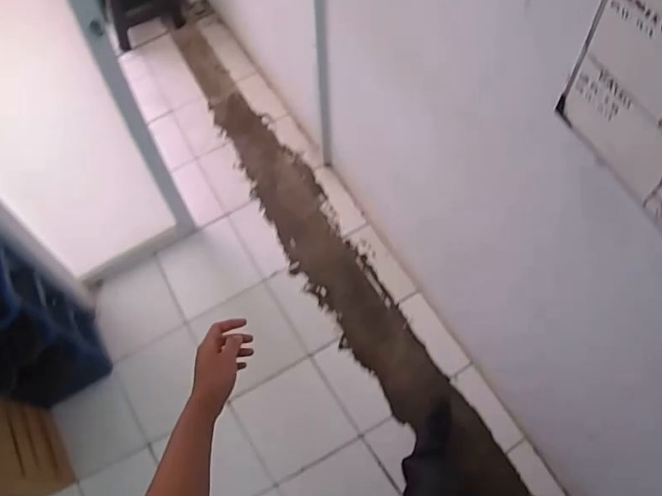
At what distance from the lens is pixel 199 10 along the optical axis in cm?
240.3

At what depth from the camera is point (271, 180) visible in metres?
1.926

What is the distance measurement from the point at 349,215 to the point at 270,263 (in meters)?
0.332

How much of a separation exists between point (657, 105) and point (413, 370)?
121.4 cm

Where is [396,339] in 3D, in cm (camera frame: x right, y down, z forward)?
(20.9, 29.4, 164.3)

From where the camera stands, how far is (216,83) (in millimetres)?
2174

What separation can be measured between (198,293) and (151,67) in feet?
3.913

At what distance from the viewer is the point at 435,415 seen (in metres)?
1.486

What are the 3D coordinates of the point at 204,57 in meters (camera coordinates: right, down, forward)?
(-0.599, -0.882, 2.256)

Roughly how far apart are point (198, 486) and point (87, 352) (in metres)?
1.097

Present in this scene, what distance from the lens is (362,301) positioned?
1.725 meters

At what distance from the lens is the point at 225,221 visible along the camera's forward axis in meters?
1.837

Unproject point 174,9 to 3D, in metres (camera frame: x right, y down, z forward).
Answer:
(-0.793, -1.167, 2.287)

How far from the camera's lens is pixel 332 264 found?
5.797ft

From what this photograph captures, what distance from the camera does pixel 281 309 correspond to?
5.573 ft

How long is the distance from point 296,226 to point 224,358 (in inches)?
45.91

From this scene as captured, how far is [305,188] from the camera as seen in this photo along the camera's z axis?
1.894 m
